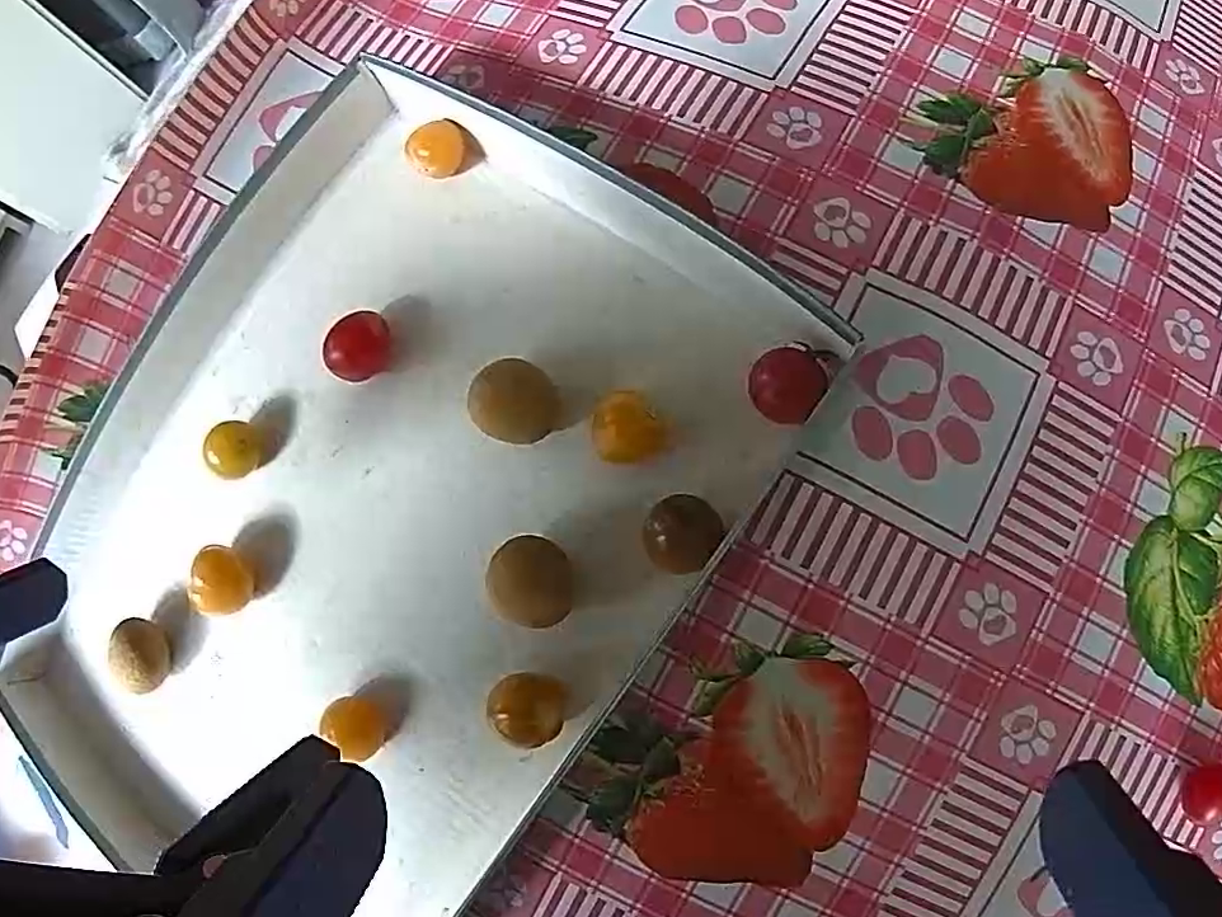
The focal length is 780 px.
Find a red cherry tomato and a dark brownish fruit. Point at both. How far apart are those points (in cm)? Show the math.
Red cherry tomato: pixel (789, 381), depth: about 21.9 cm
Dark brownish fruit: pixel (682, 531), depth: about 21.8 cm
Difference in the image plane: about 5.2 cm
Depth difference = 21.9 - 21.8 = 0.1 cm
Distance = sqrt(difference in the image plane^2 + depth difference^2) = sqrt(5.2^2 + 0.1^2) = 5.2 cm
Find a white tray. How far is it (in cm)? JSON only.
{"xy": [541, 255], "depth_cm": 24.2}
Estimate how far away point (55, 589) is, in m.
0.164
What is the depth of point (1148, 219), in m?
0.234
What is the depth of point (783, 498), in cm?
23.4
